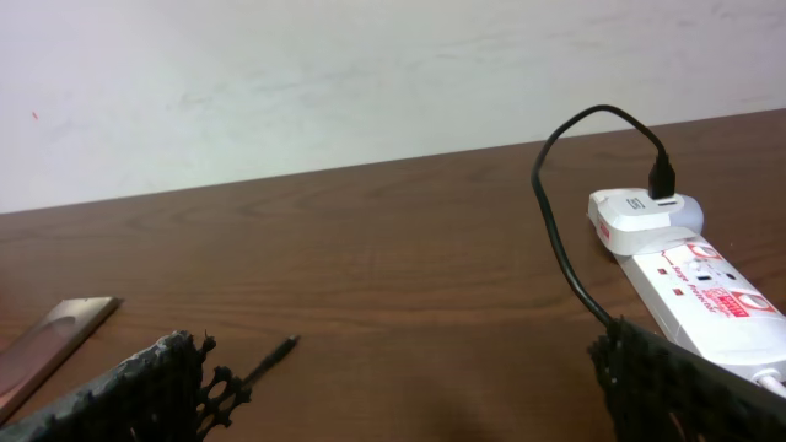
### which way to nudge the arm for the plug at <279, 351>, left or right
Left

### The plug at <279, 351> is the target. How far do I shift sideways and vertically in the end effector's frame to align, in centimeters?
9.1cm left / 16.2cm down

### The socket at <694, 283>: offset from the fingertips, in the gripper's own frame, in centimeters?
20.7cm right / 8.0cm down / 15.6cm forward

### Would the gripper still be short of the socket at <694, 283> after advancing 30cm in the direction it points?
No

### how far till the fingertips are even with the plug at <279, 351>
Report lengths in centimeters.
Roughly 17.7cm

